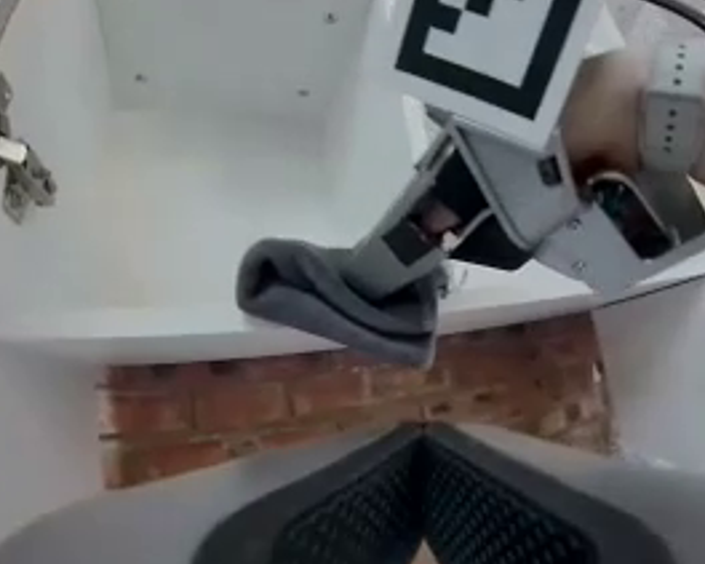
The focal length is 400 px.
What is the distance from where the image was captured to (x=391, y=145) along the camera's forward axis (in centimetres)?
32.2

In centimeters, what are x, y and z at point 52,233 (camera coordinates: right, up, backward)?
(-22.8, 3.0, -27.8)

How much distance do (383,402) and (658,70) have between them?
50.8 centimetres

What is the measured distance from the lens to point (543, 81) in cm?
10.8

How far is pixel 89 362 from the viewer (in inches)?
14.38

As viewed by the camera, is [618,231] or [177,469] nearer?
[618,231]

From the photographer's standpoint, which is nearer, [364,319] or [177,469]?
[364,319]

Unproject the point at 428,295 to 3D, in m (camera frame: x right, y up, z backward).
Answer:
(0.040, -0.008, -0.213)

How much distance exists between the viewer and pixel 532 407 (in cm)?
61.6

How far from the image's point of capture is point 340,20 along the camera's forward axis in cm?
37.3

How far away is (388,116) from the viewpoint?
0.32 metres

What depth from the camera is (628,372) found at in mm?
532

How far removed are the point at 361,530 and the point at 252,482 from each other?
0.03 metres

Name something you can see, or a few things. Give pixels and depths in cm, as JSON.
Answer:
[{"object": "shelf", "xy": [113, 319], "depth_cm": 20.7}, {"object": "cloth", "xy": [343, 303], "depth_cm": 21.3}]

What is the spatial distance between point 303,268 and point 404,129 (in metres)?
0.15

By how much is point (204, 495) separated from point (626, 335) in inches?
25.11

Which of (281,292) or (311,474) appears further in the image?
(281,292)

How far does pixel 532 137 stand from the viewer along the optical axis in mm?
118
